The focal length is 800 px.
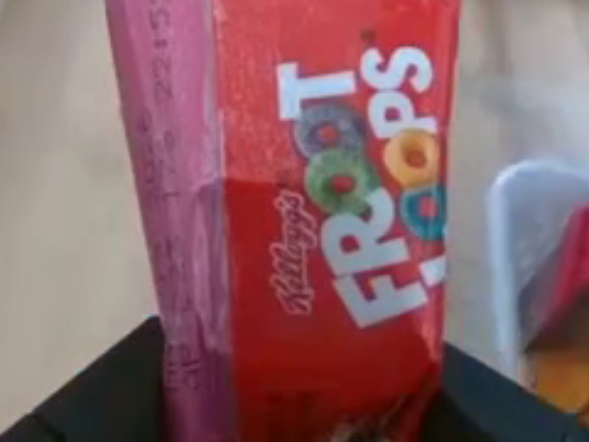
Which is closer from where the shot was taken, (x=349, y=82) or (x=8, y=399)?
(x=349, y=82)

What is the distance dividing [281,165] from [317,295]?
14 millimetres

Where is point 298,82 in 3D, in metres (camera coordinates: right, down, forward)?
(0.000, -0.014, 0.082)

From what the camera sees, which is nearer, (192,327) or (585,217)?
(192,327)

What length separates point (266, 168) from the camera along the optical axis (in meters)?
0.082

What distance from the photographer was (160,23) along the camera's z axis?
8.1 centimetres

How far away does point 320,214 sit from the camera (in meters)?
0.082

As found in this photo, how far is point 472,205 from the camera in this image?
1.306 feet

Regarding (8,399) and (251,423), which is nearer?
(251,423)

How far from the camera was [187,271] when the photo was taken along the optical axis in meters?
0.083

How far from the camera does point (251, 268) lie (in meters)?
0.082

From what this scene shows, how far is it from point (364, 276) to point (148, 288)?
0.255m

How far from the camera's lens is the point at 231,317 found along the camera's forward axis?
83mm

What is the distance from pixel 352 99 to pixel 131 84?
0.023 meters

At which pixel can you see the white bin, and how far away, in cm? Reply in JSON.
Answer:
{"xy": [533, 244], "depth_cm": 30.0}

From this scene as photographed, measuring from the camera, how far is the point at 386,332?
84 millimetres

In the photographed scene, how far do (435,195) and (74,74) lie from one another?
347 millimetres

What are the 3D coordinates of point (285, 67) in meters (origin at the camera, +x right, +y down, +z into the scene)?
(-0.001, -0.016, 0.082)
